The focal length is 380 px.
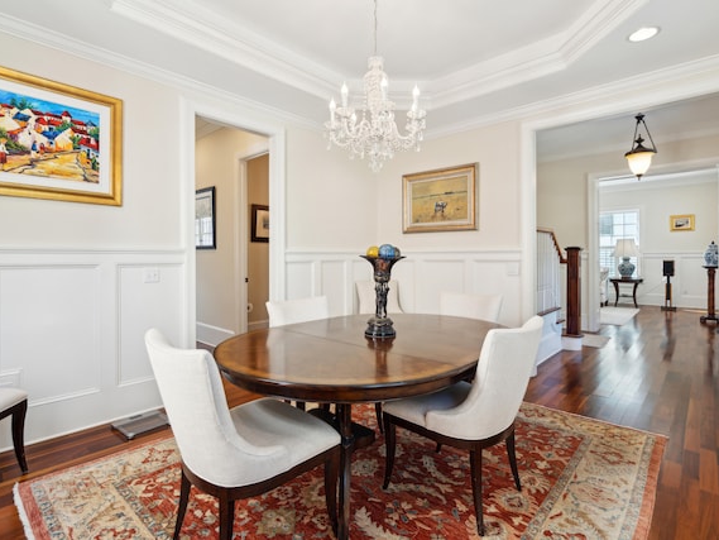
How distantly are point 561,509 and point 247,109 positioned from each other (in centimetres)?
343

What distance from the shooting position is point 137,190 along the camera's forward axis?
266 cm

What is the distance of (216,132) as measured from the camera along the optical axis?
4777mm

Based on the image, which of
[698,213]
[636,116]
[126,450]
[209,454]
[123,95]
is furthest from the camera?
[698,213]

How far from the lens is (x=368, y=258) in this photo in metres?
1.94

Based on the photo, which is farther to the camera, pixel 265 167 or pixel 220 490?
pixel 265 167

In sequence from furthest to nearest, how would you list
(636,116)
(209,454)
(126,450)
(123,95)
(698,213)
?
(698,213), (636,116), (123,95), (126,450), (209,454)

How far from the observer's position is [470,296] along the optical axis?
2.80 m

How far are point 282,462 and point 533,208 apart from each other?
10.4ft

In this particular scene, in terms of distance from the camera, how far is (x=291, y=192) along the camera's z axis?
145 inches

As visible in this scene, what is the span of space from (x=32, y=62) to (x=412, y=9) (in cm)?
230

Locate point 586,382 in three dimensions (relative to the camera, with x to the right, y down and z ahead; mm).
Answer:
(1979, 980, 3368)

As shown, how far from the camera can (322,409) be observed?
6.63 feet

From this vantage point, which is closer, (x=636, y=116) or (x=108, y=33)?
(x=108, y=33)

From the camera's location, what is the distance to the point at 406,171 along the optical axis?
4.36m

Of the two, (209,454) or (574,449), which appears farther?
(574,449)

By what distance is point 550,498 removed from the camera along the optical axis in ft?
5.74

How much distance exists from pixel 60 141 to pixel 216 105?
1.13m

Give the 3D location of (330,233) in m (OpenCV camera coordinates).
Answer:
(-0.31, -0.39, 4.06)

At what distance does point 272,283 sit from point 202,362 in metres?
2.57

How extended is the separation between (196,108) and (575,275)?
4.54m

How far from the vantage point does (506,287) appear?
366 centimetres

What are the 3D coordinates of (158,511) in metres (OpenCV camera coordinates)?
(-0.87, 1.04, 1.65)
